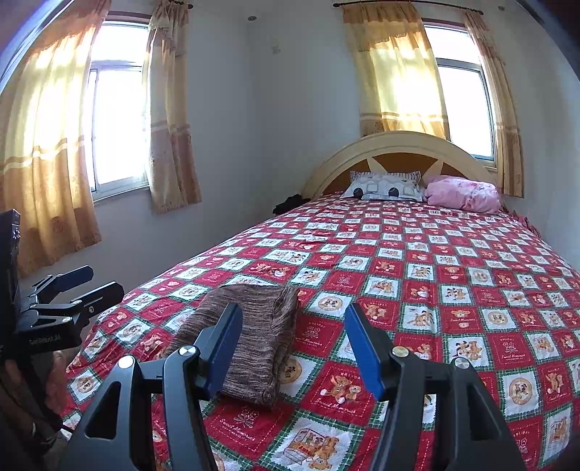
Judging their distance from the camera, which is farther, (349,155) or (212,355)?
(349,155)

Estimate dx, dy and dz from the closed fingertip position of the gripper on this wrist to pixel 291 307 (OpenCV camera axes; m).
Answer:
(-0.001, 0.064, 0.250)

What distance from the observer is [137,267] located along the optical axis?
1193 mm

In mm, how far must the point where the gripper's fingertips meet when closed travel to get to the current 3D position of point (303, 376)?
208

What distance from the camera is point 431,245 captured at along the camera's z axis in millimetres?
666

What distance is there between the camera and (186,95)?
1203 millimetres

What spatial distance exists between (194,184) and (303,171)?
105.1 cm

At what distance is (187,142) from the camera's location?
4.330ft

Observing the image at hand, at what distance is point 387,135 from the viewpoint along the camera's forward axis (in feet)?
5.01

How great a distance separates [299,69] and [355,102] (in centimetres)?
68.8

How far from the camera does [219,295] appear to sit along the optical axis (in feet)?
1.36

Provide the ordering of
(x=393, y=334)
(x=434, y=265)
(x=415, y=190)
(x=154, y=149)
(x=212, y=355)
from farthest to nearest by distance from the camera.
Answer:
(x=415, y=190) → (x=154, y=149) → (x=434, y=265) → (x=393, y=334) → (x=212, y=355)

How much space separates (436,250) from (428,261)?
105 millimetres

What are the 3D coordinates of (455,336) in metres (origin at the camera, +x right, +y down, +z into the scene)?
(0.286, 0.152, 0.289)

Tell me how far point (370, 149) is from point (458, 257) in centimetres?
139.1

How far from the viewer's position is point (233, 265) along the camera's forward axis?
664 mm

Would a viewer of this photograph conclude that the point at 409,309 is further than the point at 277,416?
Yes

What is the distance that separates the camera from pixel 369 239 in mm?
775

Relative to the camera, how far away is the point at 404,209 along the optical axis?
1.14 meters

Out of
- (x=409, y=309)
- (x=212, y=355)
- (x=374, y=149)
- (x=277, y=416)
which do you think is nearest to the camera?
(x=212, y=355)

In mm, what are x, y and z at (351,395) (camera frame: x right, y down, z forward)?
(77, 190, 236)

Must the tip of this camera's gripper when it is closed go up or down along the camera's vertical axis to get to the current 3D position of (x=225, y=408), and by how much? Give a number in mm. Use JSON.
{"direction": "down", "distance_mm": 174}

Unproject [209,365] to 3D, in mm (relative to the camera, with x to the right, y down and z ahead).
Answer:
(-31, 43, 71)

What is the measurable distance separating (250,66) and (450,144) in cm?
211.4

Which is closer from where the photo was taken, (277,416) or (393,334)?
(277,416)

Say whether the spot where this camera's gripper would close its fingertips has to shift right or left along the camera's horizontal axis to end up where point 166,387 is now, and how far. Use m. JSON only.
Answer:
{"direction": "left", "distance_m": 0.042}

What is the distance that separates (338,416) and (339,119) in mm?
2073
